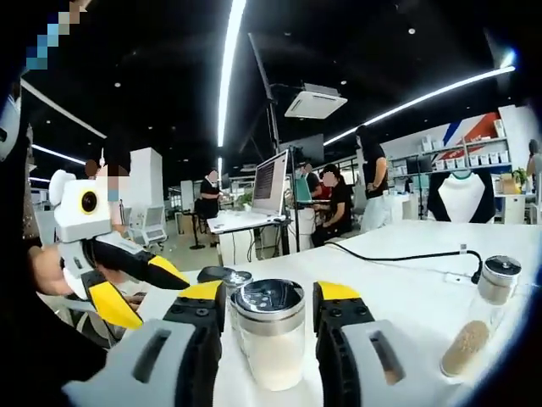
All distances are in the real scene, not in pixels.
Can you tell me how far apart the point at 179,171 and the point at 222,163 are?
1482mm

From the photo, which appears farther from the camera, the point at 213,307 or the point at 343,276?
the point at 343,276

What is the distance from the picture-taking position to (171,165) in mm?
5312

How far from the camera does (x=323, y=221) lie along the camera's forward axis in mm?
2032

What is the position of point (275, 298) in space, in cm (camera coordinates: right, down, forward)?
(0.5, 6.9, 11.6)

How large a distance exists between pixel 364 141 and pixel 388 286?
141.4 cm

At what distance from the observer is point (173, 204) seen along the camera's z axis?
524.2 cm

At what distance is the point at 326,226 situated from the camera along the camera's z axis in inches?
76.64

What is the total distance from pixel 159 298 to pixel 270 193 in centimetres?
55.0

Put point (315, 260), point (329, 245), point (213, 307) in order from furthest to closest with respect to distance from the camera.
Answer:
point (329, 245) > point (315, 260) > point (213, 307)

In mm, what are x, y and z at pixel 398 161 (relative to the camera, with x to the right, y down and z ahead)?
(3912, -1249, 4235)

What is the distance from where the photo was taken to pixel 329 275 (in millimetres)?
382

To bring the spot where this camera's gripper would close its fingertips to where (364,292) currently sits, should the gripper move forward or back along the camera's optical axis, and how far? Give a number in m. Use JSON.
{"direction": "forward", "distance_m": 0.146}

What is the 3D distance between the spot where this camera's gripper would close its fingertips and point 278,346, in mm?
56

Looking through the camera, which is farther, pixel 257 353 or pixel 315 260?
pixel 315 260

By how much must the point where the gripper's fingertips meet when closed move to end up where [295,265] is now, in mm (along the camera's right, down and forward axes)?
(65, 119, 345)

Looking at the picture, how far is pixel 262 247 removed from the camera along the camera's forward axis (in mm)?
2778

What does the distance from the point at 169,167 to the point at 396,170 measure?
285.65 inches

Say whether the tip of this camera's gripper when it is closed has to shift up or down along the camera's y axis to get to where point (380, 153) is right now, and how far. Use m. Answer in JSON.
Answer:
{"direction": "up", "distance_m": 0.476}

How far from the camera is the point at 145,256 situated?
0.148 metres

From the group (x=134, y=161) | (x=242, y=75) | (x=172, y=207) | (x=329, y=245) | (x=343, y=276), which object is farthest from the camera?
(x=172, y=207)

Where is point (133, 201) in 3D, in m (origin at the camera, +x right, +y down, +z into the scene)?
(-3.307, -0.041, 3.466)

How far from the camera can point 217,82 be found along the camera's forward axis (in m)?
2.410

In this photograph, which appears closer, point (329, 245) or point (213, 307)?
point (213, 307)

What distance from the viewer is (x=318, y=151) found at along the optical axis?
1.863 metres

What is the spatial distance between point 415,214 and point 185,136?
580.2cm

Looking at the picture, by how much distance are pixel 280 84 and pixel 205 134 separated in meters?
2.636
